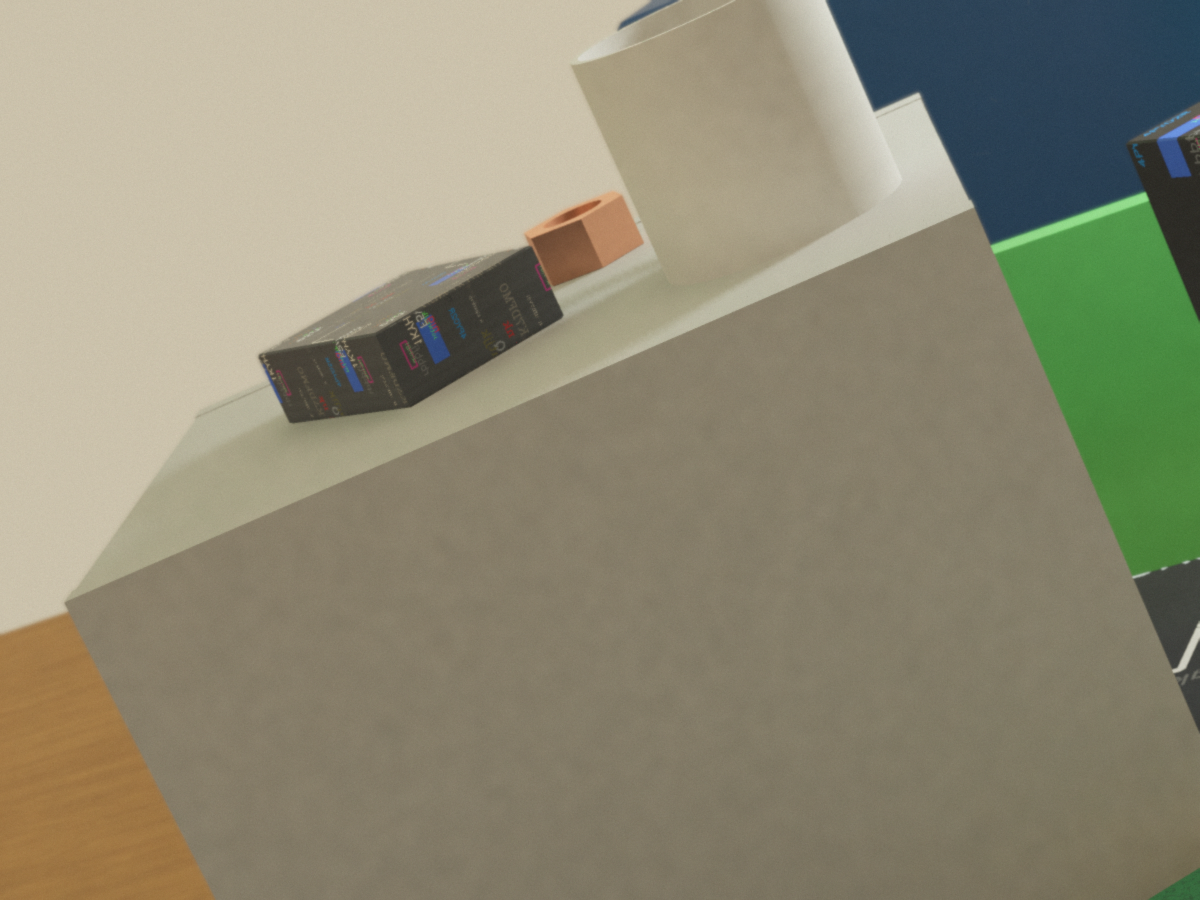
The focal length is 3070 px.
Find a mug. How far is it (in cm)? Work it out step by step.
Position in the image: (736, 130)
Edges: (621, 177), (855, 71)
Size in the image = √((855 − 621)² + (177 − 71)²) = 257 px
Real size ≈ 8.6 cm
Distance from the camera = focal length × real size ÷ size in the image = 3070 × 8.6 ÷ 257 = 102.7 cm
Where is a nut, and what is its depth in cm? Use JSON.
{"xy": [584, 237], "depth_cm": 114.8}
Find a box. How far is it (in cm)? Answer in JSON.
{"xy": [411, 336], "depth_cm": 105.3}
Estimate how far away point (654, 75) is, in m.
1.01
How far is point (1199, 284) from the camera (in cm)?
111.1
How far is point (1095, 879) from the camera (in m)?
1.00
